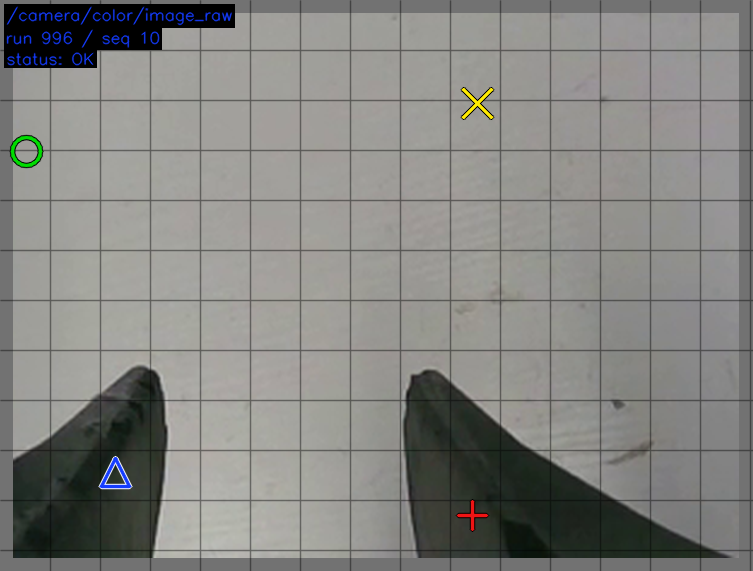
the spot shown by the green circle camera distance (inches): 15.5
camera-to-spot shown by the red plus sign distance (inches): 3.9
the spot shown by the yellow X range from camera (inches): 14.1
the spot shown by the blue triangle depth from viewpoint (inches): 4.1
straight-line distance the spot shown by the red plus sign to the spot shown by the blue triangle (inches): 1.6
